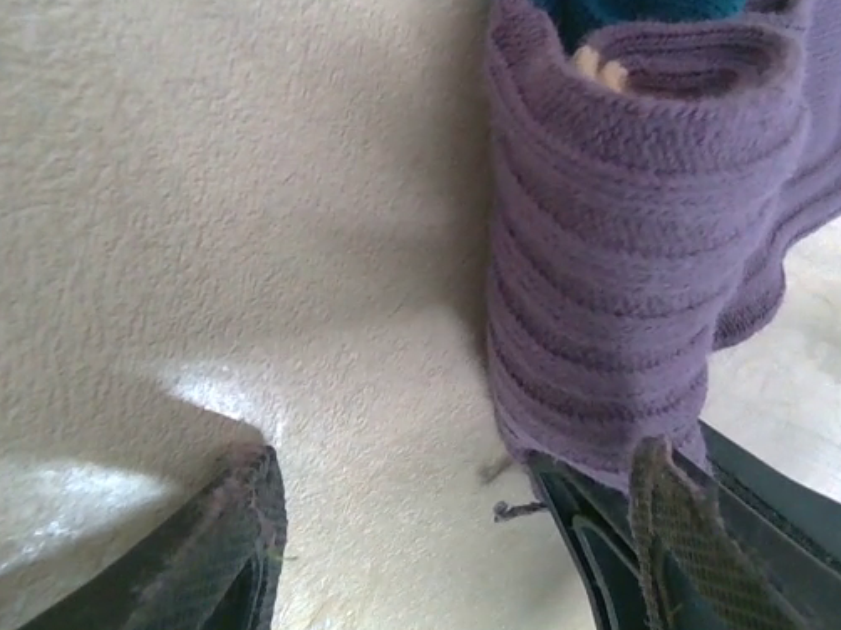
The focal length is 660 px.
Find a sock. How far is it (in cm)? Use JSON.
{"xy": [639, 195], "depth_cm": 7.4}
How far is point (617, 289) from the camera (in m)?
0.08
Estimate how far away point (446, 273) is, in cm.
11.0
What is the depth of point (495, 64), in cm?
8.9
